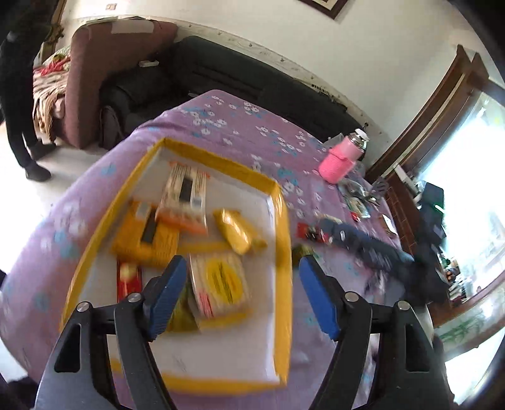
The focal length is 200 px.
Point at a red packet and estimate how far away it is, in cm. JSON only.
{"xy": [128, 272], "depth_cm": 17.3}
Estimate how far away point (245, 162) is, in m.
0.38
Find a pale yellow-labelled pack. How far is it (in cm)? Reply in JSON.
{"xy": [244, 238], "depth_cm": 23.7}
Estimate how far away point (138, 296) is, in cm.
7.1
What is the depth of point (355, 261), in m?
0.39
